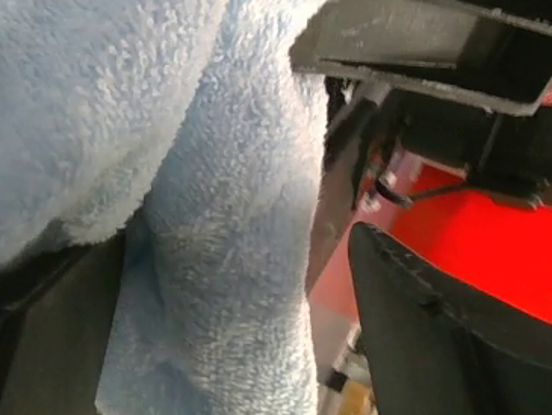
Could you estimate how far point column 106, row 403 is from the camera? Answer: About 15.1 centimeters.
How far is point column 14, row 131 from where the picture was taken? Answer: About 8.5 centimeters.
Find the real distance, not the image one, between point column 106, row 403 and point column 47, row 352. Answer: About 6.5 centimeters.
